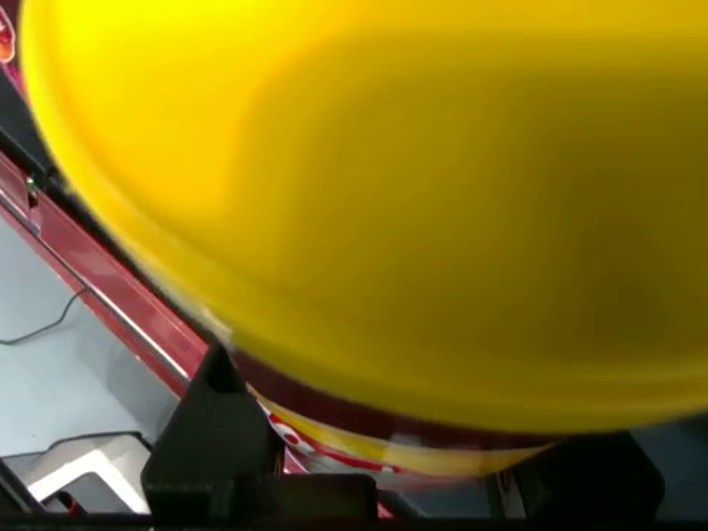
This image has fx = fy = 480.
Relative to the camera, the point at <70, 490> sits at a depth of 0.869 metres.
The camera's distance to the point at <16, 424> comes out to 1.097 metres.
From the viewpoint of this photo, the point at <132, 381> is 1.128 metres away.
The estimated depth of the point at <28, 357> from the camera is 1.142 metres.
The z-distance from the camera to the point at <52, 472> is 0.874 metres.
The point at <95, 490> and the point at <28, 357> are 0.457 metres apart.
